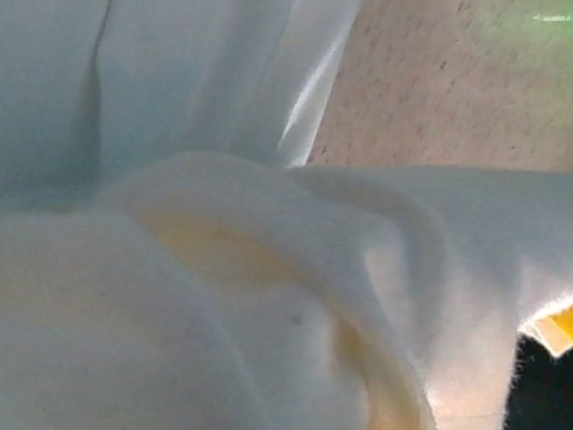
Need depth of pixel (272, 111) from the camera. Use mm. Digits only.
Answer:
256
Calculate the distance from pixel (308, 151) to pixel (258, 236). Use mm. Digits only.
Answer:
176
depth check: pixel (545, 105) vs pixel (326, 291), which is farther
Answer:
pixel (545, 105)
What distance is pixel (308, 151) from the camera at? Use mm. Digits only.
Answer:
283
